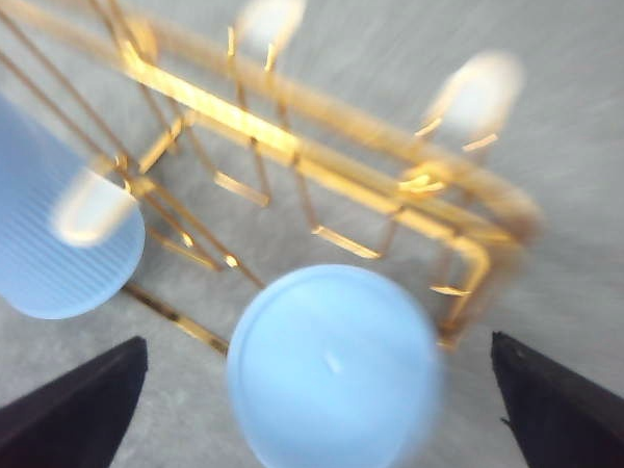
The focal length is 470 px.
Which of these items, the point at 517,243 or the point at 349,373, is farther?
the point at 517,243

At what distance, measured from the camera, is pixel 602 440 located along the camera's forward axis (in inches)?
3.00

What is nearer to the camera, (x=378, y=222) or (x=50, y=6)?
(x=378, y=222)

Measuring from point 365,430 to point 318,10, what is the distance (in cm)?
34.3

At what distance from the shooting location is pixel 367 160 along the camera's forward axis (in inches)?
12.59

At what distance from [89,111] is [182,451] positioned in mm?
248

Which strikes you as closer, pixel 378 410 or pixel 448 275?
pixel 378 410

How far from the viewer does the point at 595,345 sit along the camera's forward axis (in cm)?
25.8

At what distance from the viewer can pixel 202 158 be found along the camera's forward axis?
0.33 m

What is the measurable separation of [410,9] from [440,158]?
135mm

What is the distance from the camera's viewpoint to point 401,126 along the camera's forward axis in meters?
0.33

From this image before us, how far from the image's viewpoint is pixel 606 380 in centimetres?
25.1

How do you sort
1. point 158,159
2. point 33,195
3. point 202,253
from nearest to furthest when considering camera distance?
point 33,195
point 202,253
point 158,159

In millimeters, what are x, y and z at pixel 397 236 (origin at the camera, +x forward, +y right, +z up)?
(296, 54, -2)

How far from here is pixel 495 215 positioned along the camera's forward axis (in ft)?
0.95

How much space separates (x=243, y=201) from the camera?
317 mm

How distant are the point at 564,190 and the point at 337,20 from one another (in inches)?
8.33

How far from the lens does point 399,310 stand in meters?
0.13

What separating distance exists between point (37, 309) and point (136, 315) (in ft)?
0.19

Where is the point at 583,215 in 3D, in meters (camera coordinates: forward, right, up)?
(0.288, 0.167, 0.011)

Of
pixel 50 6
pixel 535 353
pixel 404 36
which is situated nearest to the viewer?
pixel 535 353

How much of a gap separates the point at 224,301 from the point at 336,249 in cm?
7.7

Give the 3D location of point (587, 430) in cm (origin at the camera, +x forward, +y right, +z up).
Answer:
(8.0, 4.7, -3.4)
